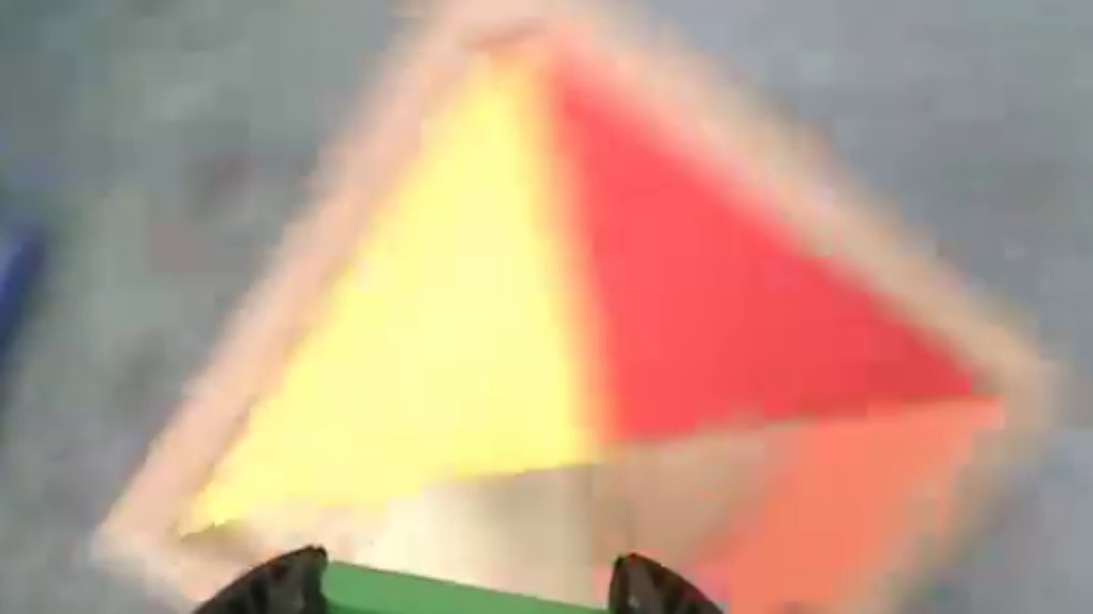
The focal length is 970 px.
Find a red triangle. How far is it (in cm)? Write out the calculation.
Pixel: (729, 327)
Opposite edges: (608, 431), (772, 222)
Size in pixels = sqrt((772 - 608)^2 + (431 - 222)^2) = 266 px
Actual size: about 4.6 cm
Distance from the camera = focal length * actual size / size in pixels = 970 * 4.6 / 266 = 16.8 cm
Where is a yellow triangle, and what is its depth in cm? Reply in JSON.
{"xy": [439, 370], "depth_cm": 16.4}
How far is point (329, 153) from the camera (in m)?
0.16
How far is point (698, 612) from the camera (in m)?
0.12
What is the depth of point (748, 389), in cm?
17.1
